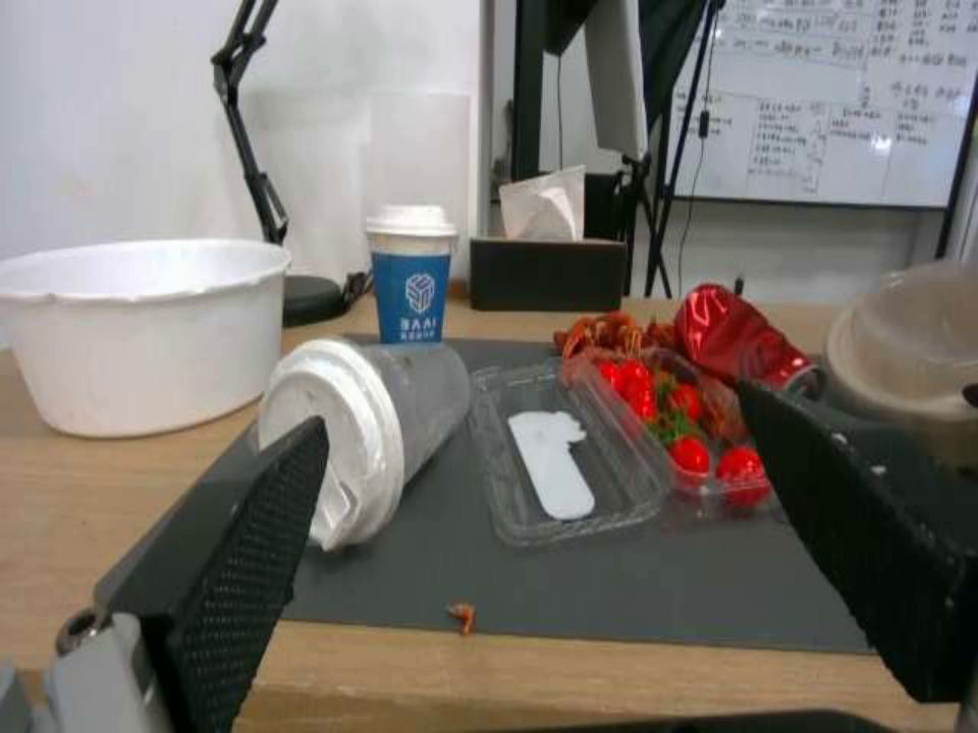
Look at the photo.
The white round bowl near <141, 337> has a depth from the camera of 0.358 m.
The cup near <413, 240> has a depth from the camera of 0.432 m.
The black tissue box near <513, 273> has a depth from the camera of 0.715 m.
